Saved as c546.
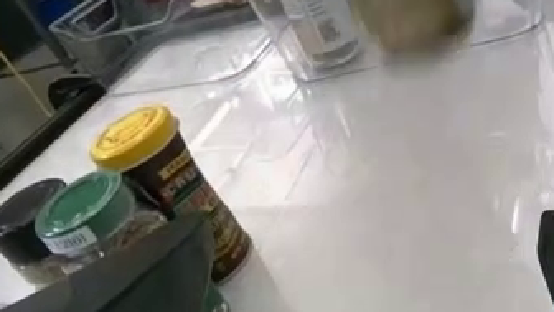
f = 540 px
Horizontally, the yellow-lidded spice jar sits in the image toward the left.
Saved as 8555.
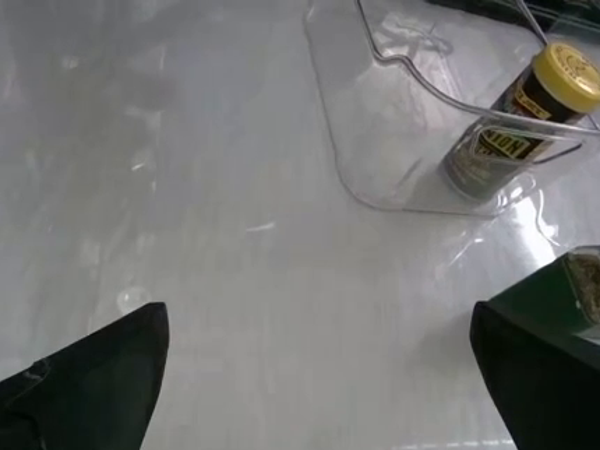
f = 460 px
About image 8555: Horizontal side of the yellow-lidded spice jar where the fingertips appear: left
